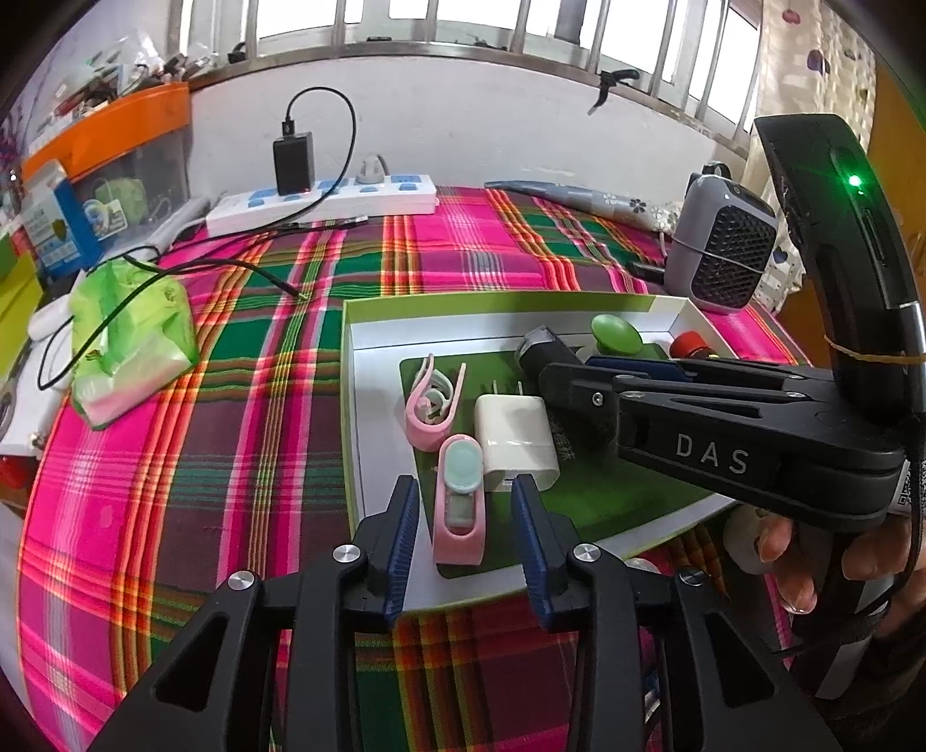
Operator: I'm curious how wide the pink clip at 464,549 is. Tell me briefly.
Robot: Just about 18 mm.
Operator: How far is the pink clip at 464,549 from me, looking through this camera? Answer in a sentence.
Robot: The depth is 114 mm.
